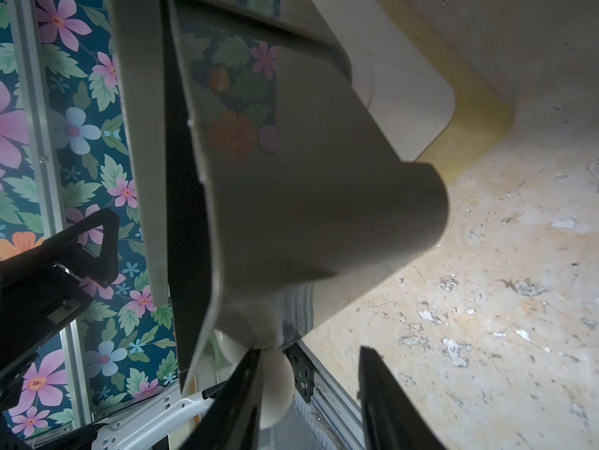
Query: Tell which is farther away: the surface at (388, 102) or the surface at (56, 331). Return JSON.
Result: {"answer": "surface at (56, 331)"}
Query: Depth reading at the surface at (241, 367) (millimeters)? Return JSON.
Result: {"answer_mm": 82}
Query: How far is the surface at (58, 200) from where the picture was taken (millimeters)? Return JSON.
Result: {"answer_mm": 531}
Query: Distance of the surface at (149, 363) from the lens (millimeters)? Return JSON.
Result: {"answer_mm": 710}
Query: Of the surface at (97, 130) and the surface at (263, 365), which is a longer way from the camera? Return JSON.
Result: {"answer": "surface at (97, 130)"}
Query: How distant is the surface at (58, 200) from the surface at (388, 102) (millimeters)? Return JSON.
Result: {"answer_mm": 688}
